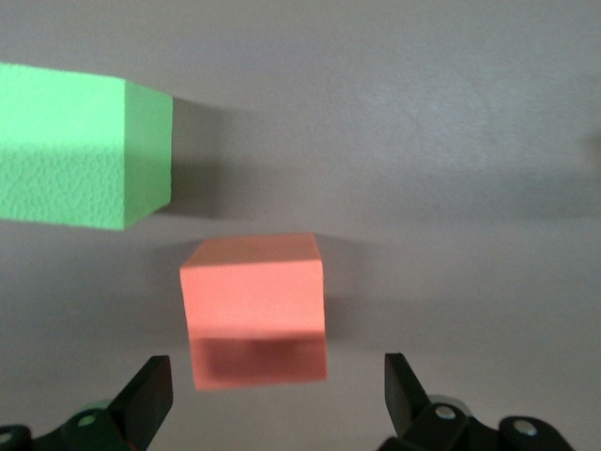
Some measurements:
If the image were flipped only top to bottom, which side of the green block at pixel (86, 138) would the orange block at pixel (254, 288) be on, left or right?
right
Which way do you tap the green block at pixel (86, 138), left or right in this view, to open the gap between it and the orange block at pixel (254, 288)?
left
